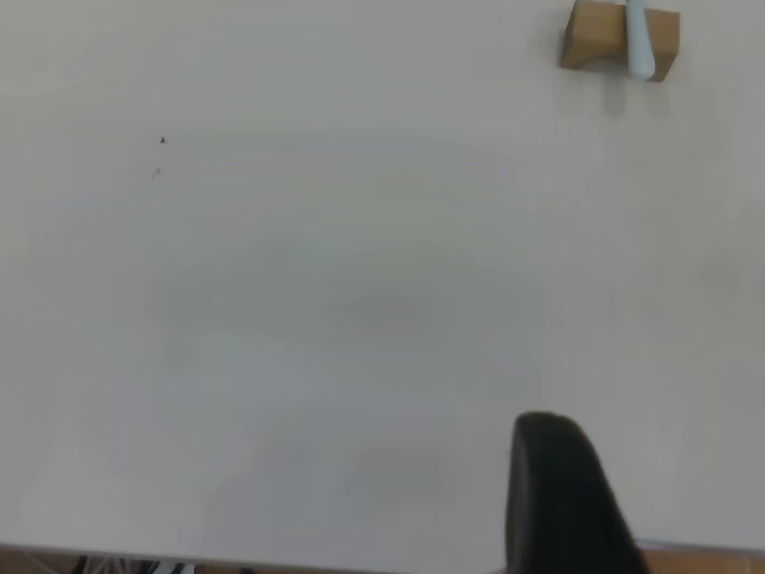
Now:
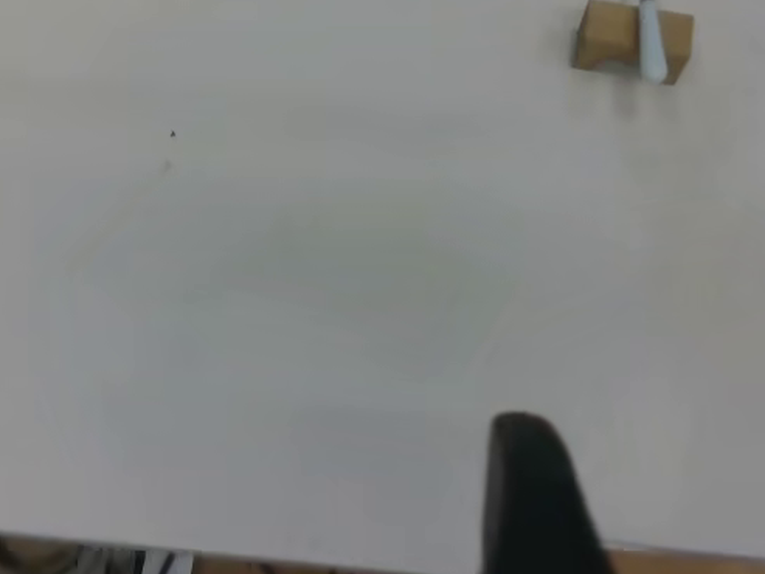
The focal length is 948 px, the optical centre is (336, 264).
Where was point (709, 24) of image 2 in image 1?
[697, 22]
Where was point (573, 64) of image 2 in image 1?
[561, 64]
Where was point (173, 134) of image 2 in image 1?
[163, 140]
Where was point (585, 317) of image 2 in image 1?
[581, 313]
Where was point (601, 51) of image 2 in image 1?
[589, 51]
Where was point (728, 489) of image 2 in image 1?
[731, 483]
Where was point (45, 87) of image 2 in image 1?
[33, 96]
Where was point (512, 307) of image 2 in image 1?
[507, 305]
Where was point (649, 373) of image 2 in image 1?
[647, 367]
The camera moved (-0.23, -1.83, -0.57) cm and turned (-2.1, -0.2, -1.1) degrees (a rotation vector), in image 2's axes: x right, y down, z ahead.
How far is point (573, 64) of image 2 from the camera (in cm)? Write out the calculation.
Same point in image 1: (561, 64)
Lens distortion: small
Without the rotation = (561, 64) rotated by (2.1, 0.2, 1.1) degrees = (571, 32)
Disparity in y = 32 − 64 = -32 px
Pixels from centre = 32 − 264 = -232 px
Depth = (focal length × move down − pixels from centre × move ahead) ÷ disparity = (948 × (-1.83) − (-232) × (-0.57)) ÷ (-32) = (-1734.84 − 132.24) ÷ (-32) = -1867.08 ÷ (-32) = 58.3 cm
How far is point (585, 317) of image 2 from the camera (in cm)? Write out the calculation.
Same point in image 1: (581, 313)
Lens distortion: small
Without the rotation = (581, 313) rotated by (2.1, 0.2, 1.1) degrees = (584, 283)
Disparity in y = 283 − 317 = -34 px
Pixels from centre = 283 − 264 = 19 px
Depth = (focal length × move down − pixels from centre × move ahead) ÷ disparity = (948 × (-1.83) − 19 × (-0.57)) ÷ (-34) = (-1734.84 − (-10.83)) ÷ (-34) = -1724.01 ÷ (-34) = 50.7 cm
